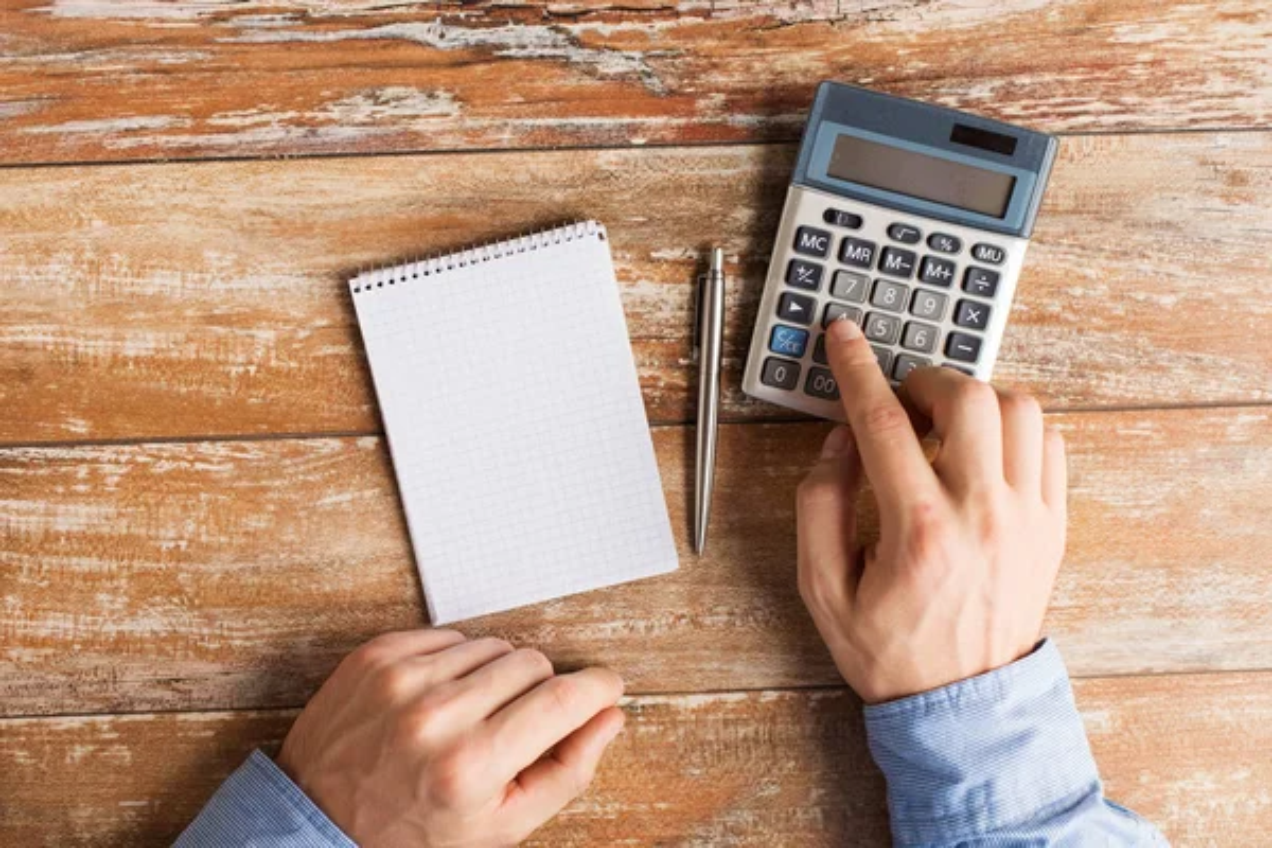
the notepad at (516, 420) z-depth: 74.9 cm.
depth of the silver pen at (709, 386): 74.1 cm.
est. distance the silver pen at (709, 386) to the calculator at (895, 244): 9.8 cm.
the spiral binding of notepad at (473, 255) depth: 74.4 cm.
camera-to-calculator distance: 72.8 cm.
